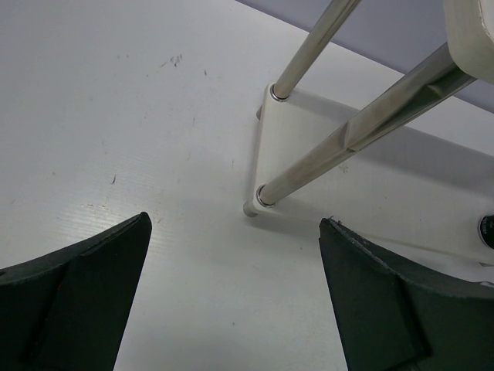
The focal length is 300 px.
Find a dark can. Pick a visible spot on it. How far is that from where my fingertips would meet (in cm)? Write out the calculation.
Where the fingertips would meet: pixel (233, 223), depth ≈ 14.9 cm
Dark can: pixel (486, 226), depth ≈ 47.5 cm
Ahead = object depth − fingertip depth = 47.5 − 14.9 = 32.6 cm
Right of the fingertips ≈ 38.9 cm
Down from the fingertips ≈ 4.4 cm
Straight-line distance = √(ahead² + right² + down²) = √(32.6² + 38.9² + 4.4²) = 50.9 cm
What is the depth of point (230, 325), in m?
0.384
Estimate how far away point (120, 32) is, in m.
0.454
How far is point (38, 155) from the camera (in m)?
0.371
